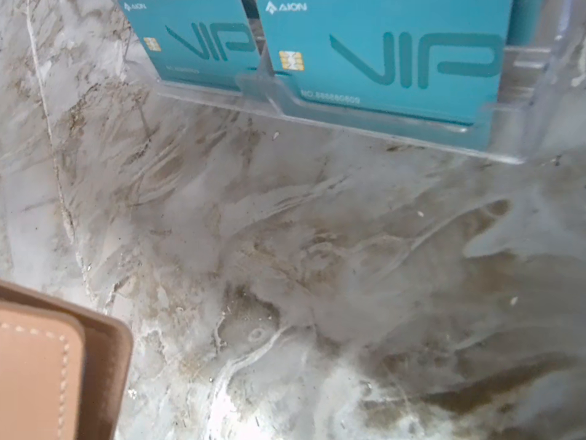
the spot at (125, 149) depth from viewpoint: 264 millimeters
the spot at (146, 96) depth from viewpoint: 263 millimeters
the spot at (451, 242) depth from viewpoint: 170 millimeters
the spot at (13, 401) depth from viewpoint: 77 millimeters
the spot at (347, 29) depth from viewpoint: 160 millimeters
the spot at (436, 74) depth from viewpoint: 157 millimeters
